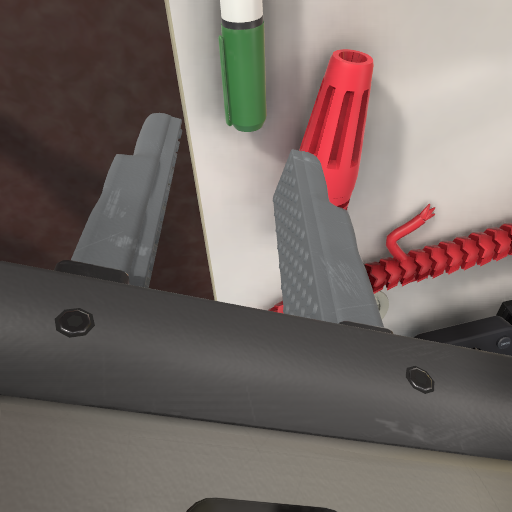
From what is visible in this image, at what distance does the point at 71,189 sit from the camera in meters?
1.088

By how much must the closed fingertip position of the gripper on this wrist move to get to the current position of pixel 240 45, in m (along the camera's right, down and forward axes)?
(0.002, -0.055, 0.037)

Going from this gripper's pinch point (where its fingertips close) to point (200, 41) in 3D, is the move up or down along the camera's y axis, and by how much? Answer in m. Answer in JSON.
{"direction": "up", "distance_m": 0.062}

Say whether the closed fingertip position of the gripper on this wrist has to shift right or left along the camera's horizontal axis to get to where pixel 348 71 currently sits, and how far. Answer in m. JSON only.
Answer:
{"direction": "right", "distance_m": 0.049}

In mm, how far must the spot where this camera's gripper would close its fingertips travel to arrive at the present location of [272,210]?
128

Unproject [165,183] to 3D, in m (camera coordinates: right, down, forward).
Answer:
(-0.022, -0.018, 0.111)

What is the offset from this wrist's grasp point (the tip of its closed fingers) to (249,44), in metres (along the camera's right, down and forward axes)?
(0.006, -0.055, 0.037)

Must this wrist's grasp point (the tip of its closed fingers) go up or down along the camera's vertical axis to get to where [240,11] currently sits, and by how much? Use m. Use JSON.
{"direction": "up", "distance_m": 0.064}

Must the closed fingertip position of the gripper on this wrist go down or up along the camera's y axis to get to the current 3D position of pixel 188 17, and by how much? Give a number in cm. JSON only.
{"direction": "up", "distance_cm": 6.9}

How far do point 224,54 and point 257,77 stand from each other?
1.7 centimetres

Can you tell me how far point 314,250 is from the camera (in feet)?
0.356

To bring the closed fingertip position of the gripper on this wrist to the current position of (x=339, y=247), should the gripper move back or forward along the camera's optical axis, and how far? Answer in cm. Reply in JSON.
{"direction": "back", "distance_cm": 3.8}

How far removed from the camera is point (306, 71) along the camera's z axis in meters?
0.218

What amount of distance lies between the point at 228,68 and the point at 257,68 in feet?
0.041

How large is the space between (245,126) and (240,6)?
5.1cm

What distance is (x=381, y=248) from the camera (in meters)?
0.323

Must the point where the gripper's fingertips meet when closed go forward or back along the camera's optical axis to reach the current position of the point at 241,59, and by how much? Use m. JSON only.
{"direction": "forward", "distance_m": 0.041}

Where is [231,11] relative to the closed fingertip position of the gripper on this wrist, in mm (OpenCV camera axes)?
(-1, -65, 29)

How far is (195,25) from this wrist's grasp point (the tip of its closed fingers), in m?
0.082

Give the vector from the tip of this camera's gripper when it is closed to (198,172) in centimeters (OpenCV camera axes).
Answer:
(-2.3, -1.4, 9.6)
